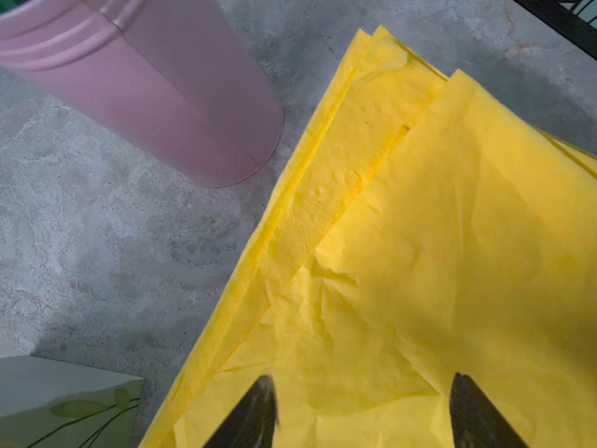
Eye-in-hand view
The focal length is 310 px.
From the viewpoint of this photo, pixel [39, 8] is 13.3 cm away.
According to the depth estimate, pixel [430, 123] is 13.1 cm from the camera.
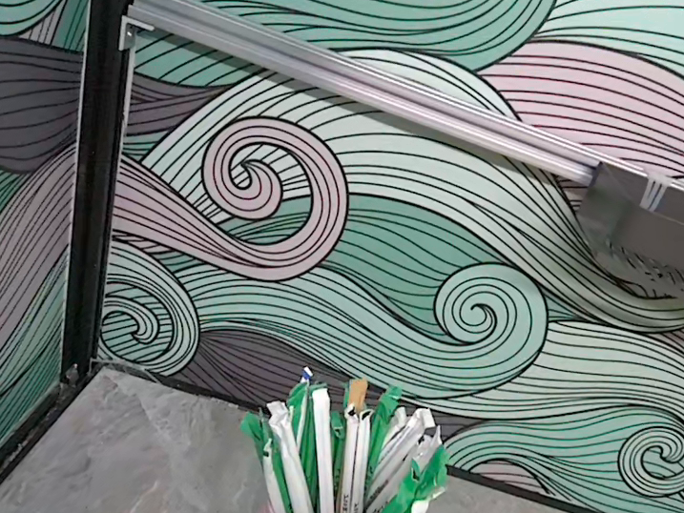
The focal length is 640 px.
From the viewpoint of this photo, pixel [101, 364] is 81.3 cm away.
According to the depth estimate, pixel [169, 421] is 72.5 cm from the camera.
